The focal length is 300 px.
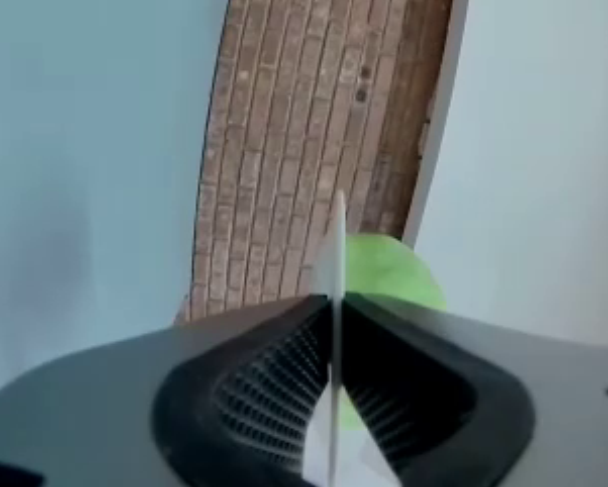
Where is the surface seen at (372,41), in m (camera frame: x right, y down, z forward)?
(0.190, -0.557, 0.705)

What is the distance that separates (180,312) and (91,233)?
764mm

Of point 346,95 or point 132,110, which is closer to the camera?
point 132,110

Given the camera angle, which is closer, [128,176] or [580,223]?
[128,176]

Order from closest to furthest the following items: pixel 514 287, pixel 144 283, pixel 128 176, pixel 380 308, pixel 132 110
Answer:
pixel 380 308 → pixel 132 110 → pixel 128 176 → pixel 144 283 → pixel 514 287

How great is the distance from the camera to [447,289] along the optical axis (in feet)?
3.14

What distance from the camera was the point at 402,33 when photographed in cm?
69.8

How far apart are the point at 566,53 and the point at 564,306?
41.27 inches

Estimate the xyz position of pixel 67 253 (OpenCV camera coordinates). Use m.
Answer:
(-0.252, 0.025, 0.297)

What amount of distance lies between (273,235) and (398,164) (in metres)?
0.44

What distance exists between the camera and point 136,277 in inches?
20.29

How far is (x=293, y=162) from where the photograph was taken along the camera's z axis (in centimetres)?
85.0

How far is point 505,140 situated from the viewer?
0.74m

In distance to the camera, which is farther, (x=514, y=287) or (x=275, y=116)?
(x=514, y=287)

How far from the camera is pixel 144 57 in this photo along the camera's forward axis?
13.57 inches

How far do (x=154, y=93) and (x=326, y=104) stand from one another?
19.66 inches

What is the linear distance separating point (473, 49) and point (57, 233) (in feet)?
3.04

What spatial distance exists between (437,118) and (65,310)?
887 mm

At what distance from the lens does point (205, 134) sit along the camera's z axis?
2.601 feet

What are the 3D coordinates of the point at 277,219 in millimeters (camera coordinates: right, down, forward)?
(-79, -71, 924)

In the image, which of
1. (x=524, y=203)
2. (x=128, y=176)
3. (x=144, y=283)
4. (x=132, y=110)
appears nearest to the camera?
(x=132, y=110)

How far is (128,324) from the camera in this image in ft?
1.65

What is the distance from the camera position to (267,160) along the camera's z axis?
840 millimetres
